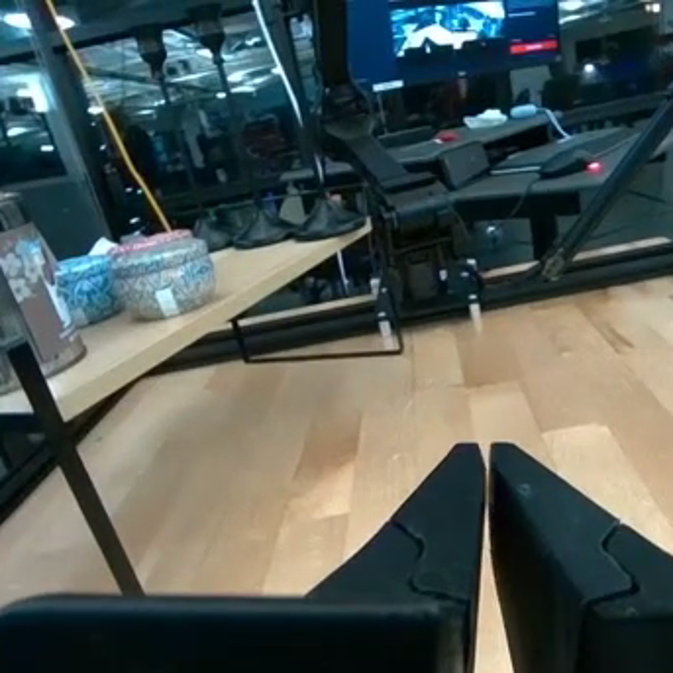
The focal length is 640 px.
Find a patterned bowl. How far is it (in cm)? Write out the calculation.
Pixel: (165, 273)
Endpoints: (118, 292), (212, 268)
Apparent span = √((212 - 118)² + (292 - 268)²) = 97 px
Actual span ≈ 5.9 cm
Depth = focal length × actual span / apparent span = 640 × 5.9 / 97 = 38.9 cm
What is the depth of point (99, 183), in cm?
310.2
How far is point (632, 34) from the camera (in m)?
2.90
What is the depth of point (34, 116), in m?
3.00
